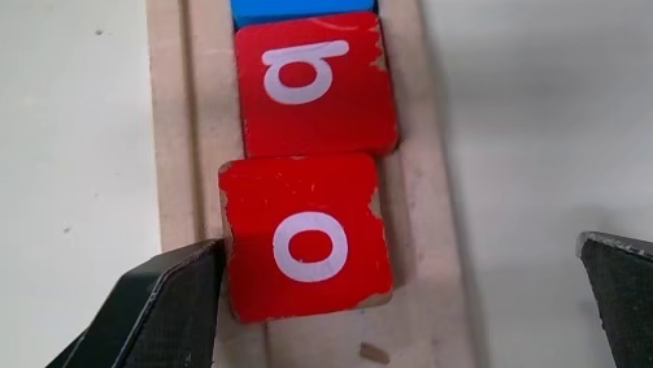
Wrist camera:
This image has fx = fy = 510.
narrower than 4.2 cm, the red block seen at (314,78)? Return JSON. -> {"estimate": true}
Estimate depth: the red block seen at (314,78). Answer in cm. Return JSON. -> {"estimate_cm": 11.0}
